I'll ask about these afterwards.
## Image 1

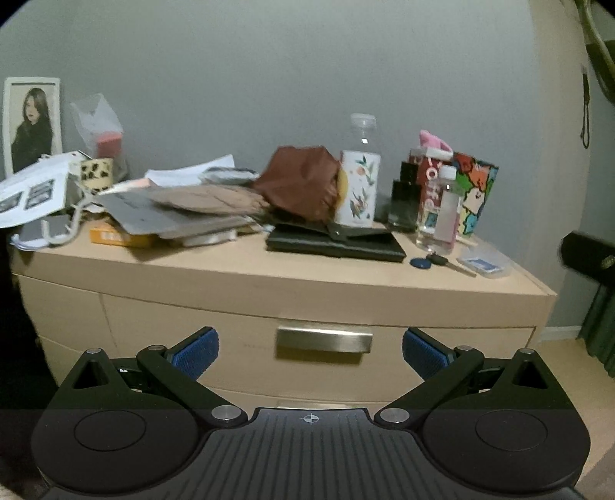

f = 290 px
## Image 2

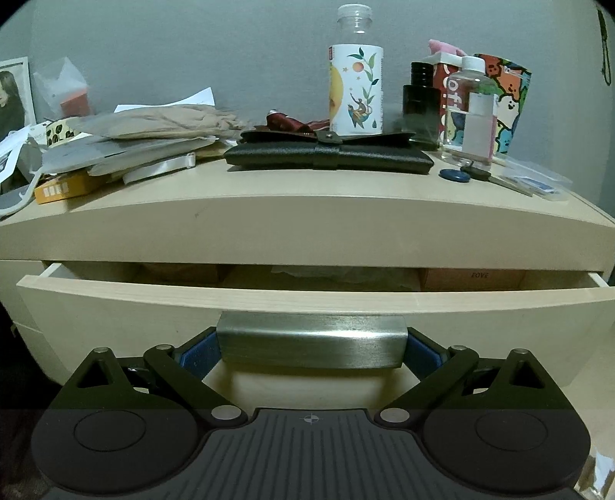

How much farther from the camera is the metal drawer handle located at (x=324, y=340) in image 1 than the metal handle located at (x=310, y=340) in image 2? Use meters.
0.158 meters
